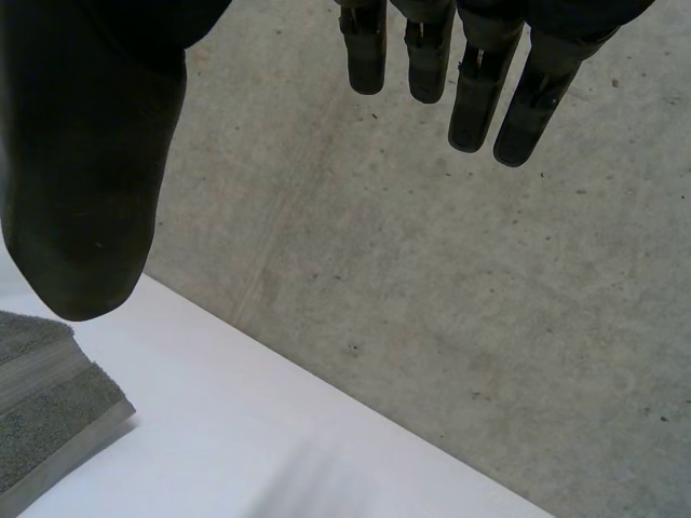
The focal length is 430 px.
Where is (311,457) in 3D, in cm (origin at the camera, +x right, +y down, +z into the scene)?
(-3.8, 25.6, 53.8)

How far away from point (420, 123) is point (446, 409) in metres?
0.45

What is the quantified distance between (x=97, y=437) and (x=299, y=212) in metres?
0.43

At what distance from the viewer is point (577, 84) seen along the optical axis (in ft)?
1.94

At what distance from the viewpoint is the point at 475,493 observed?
609 mm

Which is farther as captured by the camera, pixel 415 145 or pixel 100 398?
pixel 415 145

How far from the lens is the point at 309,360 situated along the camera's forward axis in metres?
0.72

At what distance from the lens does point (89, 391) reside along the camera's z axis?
40.2cm

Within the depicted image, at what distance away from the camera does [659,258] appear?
22.72 inches

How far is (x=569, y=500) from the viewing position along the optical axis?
2.067ft

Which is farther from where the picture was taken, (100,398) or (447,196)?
(447,196)

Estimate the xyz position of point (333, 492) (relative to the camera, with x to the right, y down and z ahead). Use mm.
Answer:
(-10, 283, 503)

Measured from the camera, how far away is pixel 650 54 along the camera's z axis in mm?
566

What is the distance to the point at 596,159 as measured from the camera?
0.59 meters

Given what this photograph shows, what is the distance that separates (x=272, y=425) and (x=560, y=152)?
547mm

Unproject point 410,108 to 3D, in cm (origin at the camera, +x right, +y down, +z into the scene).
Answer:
(10.6, -22.5, 65.1)

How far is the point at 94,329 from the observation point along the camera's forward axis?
22.32 inches

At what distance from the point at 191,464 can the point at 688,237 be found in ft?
2.22

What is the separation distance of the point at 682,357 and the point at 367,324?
1.451 feet

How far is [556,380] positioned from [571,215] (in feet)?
0.80

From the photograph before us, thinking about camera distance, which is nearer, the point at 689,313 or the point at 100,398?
the point at 100,398
